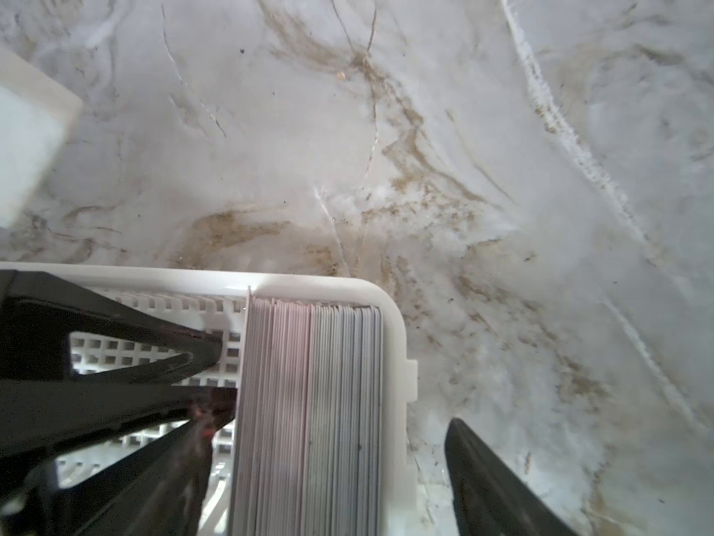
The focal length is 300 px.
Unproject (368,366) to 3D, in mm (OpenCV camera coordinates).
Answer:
(3, 31, 101)

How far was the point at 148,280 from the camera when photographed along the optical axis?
0.397 feet

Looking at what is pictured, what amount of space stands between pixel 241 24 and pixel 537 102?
0.182 meters

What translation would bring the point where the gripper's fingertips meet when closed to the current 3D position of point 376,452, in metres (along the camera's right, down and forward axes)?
(0.014, 0.005, 0.003)

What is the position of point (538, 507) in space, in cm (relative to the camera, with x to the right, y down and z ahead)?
(3.8, 4.7, 6.7)

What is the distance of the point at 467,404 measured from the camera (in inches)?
6.10

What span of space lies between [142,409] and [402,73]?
0.643 ft

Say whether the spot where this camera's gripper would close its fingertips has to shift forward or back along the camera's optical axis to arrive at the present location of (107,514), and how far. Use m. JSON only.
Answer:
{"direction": "back", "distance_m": 0.039}

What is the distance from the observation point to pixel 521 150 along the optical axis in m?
0.173

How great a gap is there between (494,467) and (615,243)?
14.5 cm

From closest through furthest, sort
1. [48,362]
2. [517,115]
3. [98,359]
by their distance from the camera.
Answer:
[48,362]
[98,359]
[517,115]

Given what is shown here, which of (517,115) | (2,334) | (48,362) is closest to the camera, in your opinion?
(2,334)

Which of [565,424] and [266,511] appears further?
[565,424]

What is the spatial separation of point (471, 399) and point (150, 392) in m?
0.140

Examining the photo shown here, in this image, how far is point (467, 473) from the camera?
85 mm

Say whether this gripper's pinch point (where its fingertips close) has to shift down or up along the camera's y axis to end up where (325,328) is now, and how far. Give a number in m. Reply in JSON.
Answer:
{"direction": "up", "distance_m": 0.031}

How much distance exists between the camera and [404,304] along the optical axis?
0.159 m

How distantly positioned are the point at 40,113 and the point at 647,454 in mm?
247

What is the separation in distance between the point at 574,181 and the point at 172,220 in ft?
0.727

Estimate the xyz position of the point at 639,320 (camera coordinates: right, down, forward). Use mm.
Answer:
(138, 24, 162)

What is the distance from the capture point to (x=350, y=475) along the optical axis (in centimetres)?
9.6

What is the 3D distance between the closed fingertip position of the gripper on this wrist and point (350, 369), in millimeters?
20

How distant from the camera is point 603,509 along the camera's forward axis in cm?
15.0

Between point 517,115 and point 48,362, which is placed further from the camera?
point 517,115

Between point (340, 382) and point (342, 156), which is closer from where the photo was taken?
point (340, 382)

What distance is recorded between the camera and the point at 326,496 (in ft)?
0.312

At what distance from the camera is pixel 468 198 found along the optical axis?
16.8 centimetres
